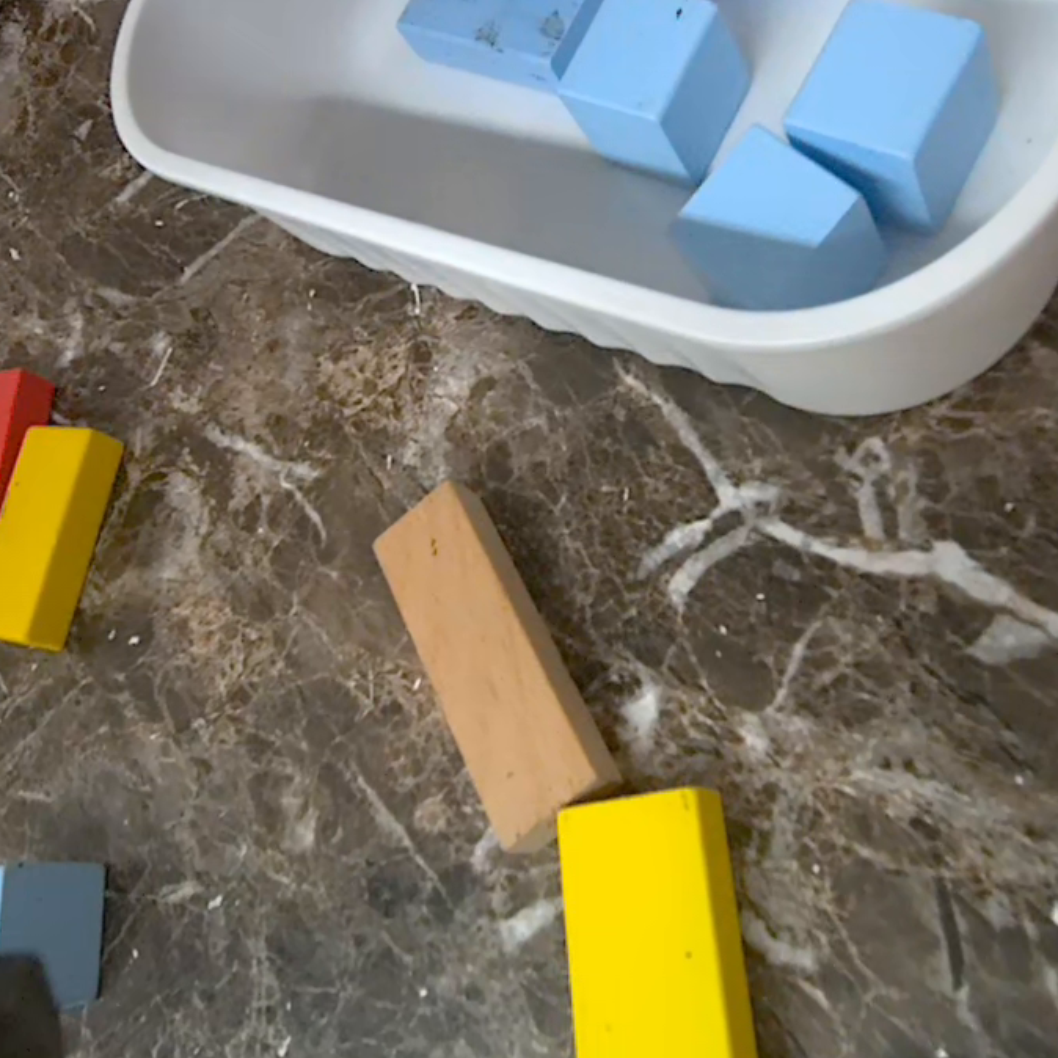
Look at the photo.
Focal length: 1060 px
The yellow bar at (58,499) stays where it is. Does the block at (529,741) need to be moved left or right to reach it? left
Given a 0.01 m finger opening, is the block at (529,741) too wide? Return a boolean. true
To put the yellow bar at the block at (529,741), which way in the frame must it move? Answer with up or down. down
